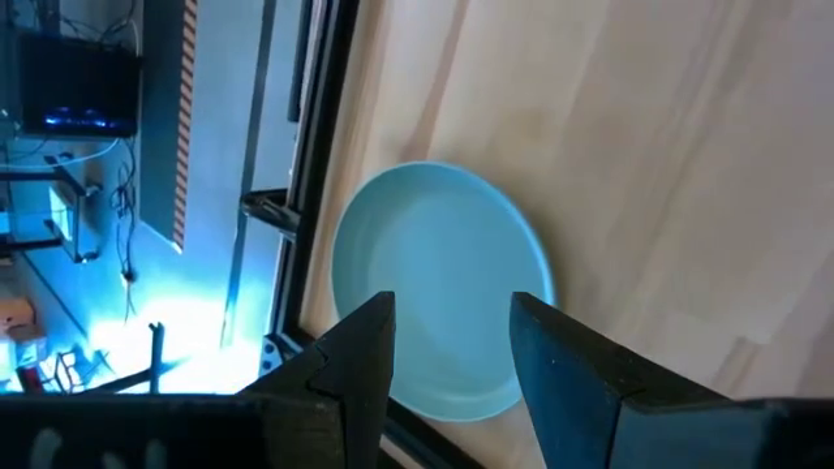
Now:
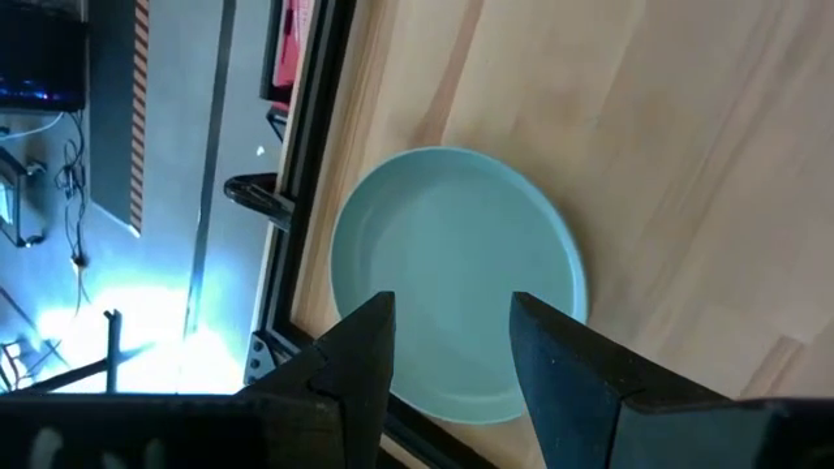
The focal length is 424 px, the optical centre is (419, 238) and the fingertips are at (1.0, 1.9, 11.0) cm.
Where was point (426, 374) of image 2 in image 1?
[421, 376]
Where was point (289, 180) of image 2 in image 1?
[296, 194]
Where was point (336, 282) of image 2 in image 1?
[337, 287]
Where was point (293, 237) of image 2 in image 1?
[300, 248]
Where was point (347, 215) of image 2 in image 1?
[345, 225]
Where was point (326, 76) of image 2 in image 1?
[325, 101]
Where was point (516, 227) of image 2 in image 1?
[495, 237]
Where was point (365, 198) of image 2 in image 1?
[361, 209]
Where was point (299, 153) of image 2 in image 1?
[304, 169]
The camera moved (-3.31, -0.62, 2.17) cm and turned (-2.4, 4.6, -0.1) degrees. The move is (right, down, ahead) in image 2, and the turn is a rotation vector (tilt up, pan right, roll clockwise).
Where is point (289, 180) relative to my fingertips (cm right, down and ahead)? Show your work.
Same point in image 1: (296, 194)
Lens distortion: small
With the camera's turn undone = (296, 194) rotated by (2.4, -4.6, 0.1) degrees = (257, 174)
Shift in x = 257 − 289 = -32 px
Pixels from centre = 257 − 419 = -162 px
Depth = (focal length × move right − pixels from centre × move ahead) ÷ shift = (424 × (-3.31) − (-162) × 2.17) ÷ (-32) = (-1403.44 − (-351.54)) ÷ (-32) = -1051.9 ÷ (-32) = 32.9 cm
Right of the camera = (x − centre x) × depth ÷ focal length = (289 − 419) × 32.9 ÷ 424 = -10.1 cm
Down from the camera = (y − centre y) × depth ÷ focal length = (180 − 238) × 32.9 ÷ 424 = -4.5 cm
From the fingertips = (right, down, depth) − fingertips = (-10.1, -4.5, 32.9) − (1.0, 1.9, 11.0) = (-11.1, -6.4, 21.9) cm
Is that point where the fingertips would close? no
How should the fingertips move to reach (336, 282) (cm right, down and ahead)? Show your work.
Same point in image 1: (337, 287)
Lens distortion: small
With the camera's turn undone = (337, 287) rotated by (2.4, -4.6, 0.1) degrees = (301, 270)
Shift in x = 301 − 336 = -35 px
Pixels from centre = 301 − 419 = -118 px
Depth = (focal length × move right − pixels from centre × move ahead) ÷ shift = (424 × (-3.31) − (-118) × 2.17) ÷ (-35) = (-1403.44 − (-256.06)) ÷ (-35) = -1147.38 ÷ (-35) = 32.8 cm
Right of the camera = (x − centre x) × depth ÷ focal length = (336 − 419) × 32.8 ÷ 424 = -6.4 cm
Down from the camera = (y − centre y) × depth ÷ focal length = (282 − 238) × 32.8 ÷ 424 = 3.4 cm
From the fingertips = (right, down, depth) − fingertips = (-6.4, 3.4, 32.8) − (1.0, 1.9, 11.0) = (-7.4, 1.5, 21.8) cm
Is that point where the fingertips would close? no
